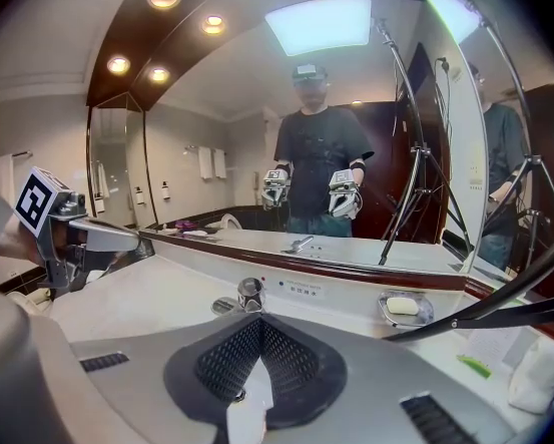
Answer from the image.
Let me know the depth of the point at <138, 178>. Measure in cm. Close to 102.8 centimeters.
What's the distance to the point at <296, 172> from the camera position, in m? Roughly 0.870 meters.
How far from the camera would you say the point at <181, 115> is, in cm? The point at <181, 115> sits about 133.5 centimeters away.
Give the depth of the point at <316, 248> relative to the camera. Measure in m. 0.736 meters or so.
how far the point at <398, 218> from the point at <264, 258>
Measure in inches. roughly 15.5 inches
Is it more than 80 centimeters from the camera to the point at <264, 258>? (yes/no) no
